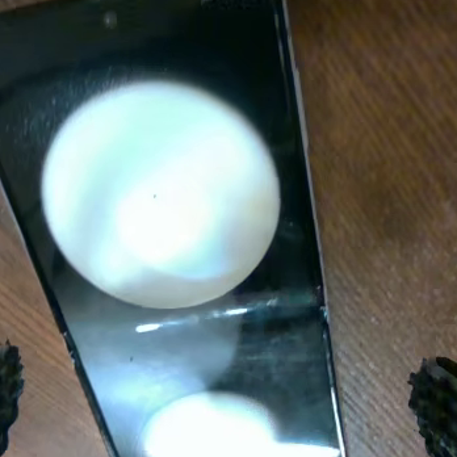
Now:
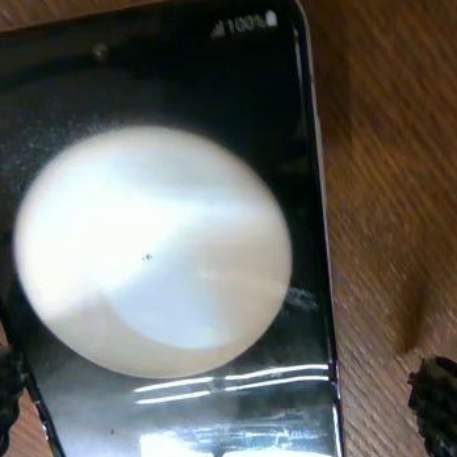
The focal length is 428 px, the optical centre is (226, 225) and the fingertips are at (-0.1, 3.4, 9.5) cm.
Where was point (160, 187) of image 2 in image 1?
[165, 134]
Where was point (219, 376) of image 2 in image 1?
[222, 304]
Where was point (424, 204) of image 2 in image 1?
[403, 143]
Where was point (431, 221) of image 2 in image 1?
[409, 159]
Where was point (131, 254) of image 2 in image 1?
[140, 192]
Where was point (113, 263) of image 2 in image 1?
[125, 200]
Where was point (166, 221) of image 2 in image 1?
[169, 163]
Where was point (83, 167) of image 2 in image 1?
[98, 119]
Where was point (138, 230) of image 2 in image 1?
[146, 169]
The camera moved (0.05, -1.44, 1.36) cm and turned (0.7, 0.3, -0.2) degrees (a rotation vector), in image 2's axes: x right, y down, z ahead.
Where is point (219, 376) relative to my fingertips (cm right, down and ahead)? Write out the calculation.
Match in image 1: (222, 304)
Lens distortion: small
Without the rotation = (222, 304) rotated by (-0.7, -0.3, 0.2) degrees = (219, 309)
Shift in y = 309 - 376 = -67 px
Pixels from centre = 309 - 225 = 84 px
Depth = (focal length * move down - pixels from centre * move ahead) / shift = (428 * (-1.44) - 84 * 1.36) / (-67) = (-616.32 - 114.24) / (-67) = -730.56 / (-67) = 10.9 cm
Right of the camera = (x - centre x) * depth / focal length = (219 - 226) * 10.9 / 428 = -0.2 cm
Down from the camera = (y - centre y) * depth / focal length = (376 - 225) * 10.9 / 428 = 3.8 cm
From the fingertips = (right, down, depth) - fingertips = (-0.2, 3.8, 10.9) - (-0.1, 3.4, 9.5) = (-0.1, 0.4, 1.4) cm
If I closed now, would that point be between the fingertips? maybe
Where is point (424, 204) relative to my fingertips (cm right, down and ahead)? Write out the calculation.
Match in image 1: (403, 143)
Lens distortion: small
Without the rotation = (403, 143) rotated by (-0.7, -0.3, 0.2) degrees = (400, 149)
Shift in y = 149 - 204 = -55 px
Pixels from centre = 149 - 225 = -76 px
Depth = (focal length * move down - pixels from centre * move ahead) / shift = (428 * (-1.44) - (-76) * 1.36) / (-55) = (-616.32 - (-103.36)) / (-55) = -512.96 / (-55) = 9.3 cm
Right of the camera = (x - centre x) * depth / focal length = (424 - 226) * 9.3 / 428 = 4.3 cm
Down from the camera = (y - centre y) * depth / focal length = (204 - 225) * 9.3 / 428 = -0.5 cm
From the fingertips = (right, down, depth) - fingertips = (4.3, -0.5, 9.3) - (-0.1, 3.4, 9.5) = (4.4, -3.9, -0.2) cm
If I closed now, would that point be between the fingertips? no
